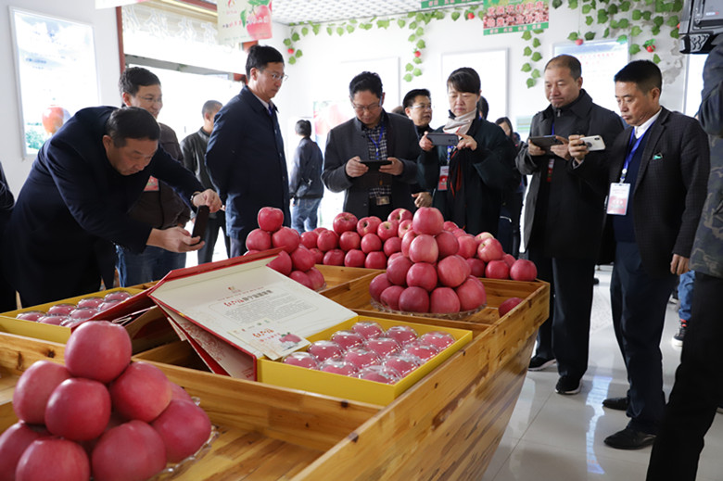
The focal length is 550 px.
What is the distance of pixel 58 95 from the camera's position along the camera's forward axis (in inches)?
209

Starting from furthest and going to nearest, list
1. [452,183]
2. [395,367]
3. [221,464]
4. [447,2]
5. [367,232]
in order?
[447,2], [452,183], [367,232], [395,367], [221,464]

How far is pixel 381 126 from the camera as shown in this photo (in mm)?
3459

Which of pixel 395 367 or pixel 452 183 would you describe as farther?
pixel 452 183

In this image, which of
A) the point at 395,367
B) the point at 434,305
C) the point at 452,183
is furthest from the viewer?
the point at 452,183

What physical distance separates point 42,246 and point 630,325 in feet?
7.99

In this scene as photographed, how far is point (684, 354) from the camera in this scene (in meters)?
1.65

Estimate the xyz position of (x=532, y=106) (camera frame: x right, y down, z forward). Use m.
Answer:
(2.31, -1.81, 7.40)

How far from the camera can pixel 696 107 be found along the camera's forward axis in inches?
258

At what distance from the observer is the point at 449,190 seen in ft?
10.9

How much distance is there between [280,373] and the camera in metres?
1.12

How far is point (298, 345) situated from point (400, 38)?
7628 mm

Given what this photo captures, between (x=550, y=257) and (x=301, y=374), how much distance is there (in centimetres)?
221

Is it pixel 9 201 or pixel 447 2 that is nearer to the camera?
pixel 9 201

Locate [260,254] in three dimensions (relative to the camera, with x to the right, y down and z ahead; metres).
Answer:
(-0.28, 0.04, 1.51)

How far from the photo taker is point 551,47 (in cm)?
720

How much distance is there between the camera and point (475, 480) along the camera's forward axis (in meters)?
1.83

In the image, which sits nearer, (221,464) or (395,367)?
(221,464)

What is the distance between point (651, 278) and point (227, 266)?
5.99 ft

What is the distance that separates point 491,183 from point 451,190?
25 cm

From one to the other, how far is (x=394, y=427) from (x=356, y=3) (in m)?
7.41

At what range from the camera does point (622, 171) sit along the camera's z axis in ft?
8.35

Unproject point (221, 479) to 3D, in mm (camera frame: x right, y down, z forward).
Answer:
(-227, 386, 886)
